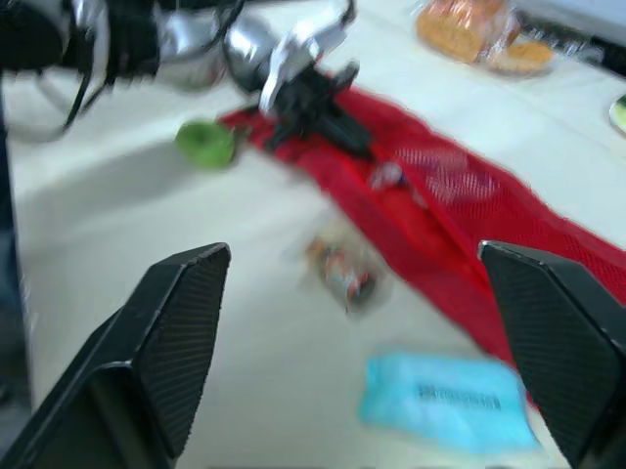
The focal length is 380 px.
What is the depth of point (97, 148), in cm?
39.3
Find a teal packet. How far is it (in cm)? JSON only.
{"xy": [466, 405], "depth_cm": 21.8}
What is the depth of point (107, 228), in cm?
32.1
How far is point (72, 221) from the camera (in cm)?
32.4
